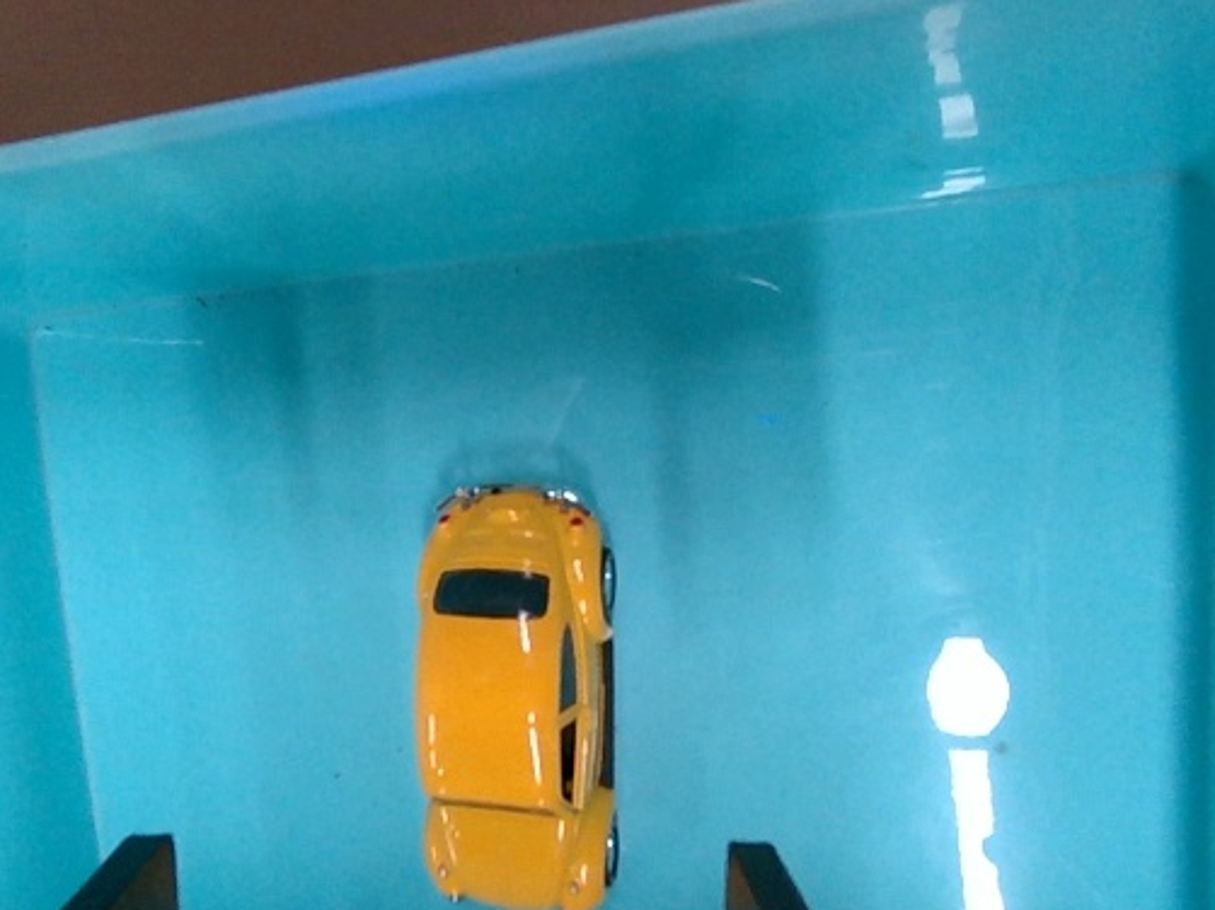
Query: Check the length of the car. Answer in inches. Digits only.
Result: 4.0
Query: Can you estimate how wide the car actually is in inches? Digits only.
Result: 1.9
